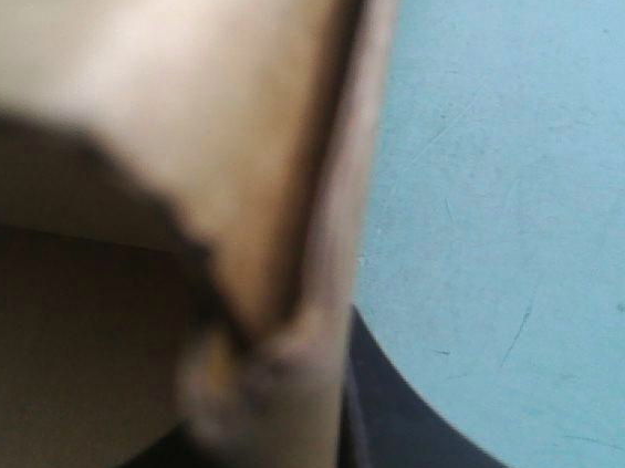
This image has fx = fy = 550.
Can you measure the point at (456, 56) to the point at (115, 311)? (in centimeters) 21.7 centimetres
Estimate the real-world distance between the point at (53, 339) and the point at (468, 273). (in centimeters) 16.1 centimetres
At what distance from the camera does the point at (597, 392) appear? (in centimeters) 20.5 centimetres
